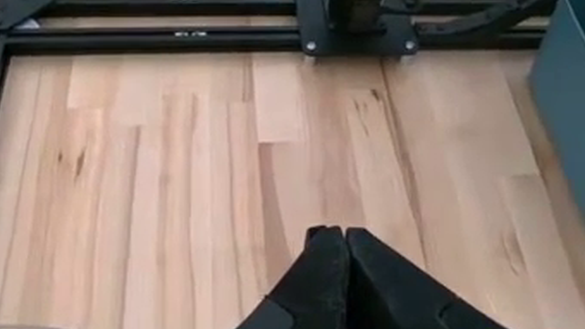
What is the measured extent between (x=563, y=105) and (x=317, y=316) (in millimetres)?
539

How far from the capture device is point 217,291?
1.510 ft

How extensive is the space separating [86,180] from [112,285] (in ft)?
0.345

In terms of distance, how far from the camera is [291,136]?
1.799 ft

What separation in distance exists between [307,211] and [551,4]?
340 millimetres

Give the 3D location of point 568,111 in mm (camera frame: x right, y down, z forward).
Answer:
(263, -51, 526)

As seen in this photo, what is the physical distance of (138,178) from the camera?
1.671ft

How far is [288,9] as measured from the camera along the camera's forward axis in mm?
623

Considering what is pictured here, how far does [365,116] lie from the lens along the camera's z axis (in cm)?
56.9

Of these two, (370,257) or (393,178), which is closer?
(370,257)

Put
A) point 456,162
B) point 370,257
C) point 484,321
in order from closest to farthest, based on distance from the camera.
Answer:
point 484,321 < point 370,257 < point 456,162

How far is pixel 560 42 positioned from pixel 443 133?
139 mm

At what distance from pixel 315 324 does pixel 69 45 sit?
0.574 m

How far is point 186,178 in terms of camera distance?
51.3cm

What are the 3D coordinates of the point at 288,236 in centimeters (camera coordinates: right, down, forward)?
(-0.4, 6.3, 49.1)

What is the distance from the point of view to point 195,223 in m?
0.491

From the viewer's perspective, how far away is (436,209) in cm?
51.9

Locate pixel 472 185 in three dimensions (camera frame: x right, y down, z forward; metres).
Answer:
(0.174, 0.020, 0.537)

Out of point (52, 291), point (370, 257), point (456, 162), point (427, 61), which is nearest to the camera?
point (370, 257)

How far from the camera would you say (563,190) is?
21.34 inches

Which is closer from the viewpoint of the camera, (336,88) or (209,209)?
(209,209)

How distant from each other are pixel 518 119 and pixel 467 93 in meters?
0.060

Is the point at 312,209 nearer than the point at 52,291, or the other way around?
the point at 52,291
